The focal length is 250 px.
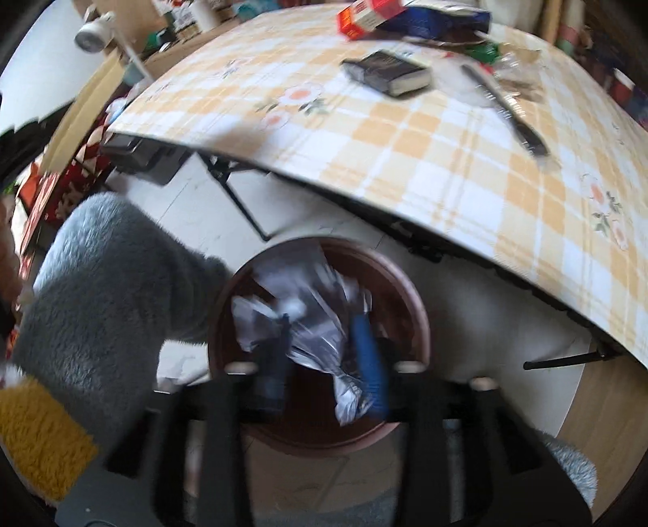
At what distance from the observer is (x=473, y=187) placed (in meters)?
0.122

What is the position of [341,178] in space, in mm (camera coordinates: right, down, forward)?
(10, -47, 139)

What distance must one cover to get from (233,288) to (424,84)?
0.975 feet

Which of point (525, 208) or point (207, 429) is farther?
point (525, 208)

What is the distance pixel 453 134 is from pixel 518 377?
63.6cm

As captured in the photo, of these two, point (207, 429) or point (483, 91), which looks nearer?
point (207, 429)

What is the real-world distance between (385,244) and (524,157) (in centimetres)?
52.5

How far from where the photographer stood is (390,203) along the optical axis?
127 mm

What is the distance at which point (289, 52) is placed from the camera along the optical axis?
0.773 feet

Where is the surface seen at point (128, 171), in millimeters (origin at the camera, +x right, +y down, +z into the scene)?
(-995, -452, 923)

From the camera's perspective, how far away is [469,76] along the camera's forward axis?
0.143 metres

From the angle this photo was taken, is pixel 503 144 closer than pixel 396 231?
Yes

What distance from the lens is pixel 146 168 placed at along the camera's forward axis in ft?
2.638

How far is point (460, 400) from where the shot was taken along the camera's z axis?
2.44 inches

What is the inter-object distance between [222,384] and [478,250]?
12.5 cm

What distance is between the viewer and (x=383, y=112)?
157 mm

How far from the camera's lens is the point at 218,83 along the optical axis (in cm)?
23.6

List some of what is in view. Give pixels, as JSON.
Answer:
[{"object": "crumpled silvery wrapper", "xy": [319, 324]}]
